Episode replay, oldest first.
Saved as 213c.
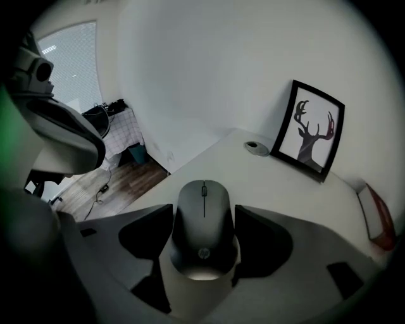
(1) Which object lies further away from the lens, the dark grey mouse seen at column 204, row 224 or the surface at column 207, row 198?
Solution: The surface at column 207, row 198
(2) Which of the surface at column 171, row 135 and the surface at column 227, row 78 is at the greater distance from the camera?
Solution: The surface at column 171, row 135
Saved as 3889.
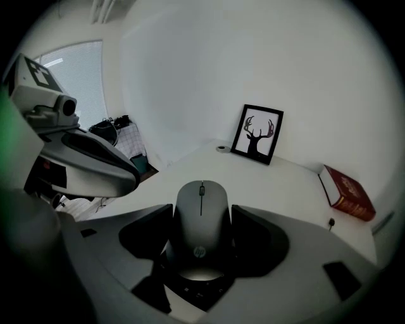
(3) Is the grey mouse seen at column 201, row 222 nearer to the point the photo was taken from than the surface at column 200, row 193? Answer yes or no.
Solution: Yes
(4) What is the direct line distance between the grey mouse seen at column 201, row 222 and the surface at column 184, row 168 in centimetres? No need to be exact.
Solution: 22 cm
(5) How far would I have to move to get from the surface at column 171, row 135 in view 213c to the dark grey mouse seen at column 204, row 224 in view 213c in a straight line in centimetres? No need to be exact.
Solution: 62 cm
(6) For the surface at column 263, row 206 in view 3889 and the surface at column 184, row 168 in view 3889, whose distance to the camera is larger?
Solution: The surface at column 184, row 168 in view 3889
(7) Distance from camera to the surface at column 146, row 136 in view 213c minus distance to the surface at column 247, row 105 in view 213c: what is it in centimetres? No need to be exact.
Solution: 71 cm
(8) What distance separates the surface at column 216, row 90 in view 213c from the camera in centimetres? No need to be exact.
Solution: 29 cm
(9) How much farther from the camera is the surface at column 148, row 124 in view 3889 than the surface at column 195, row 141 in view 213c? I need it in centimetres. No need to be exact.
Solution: 39 cm
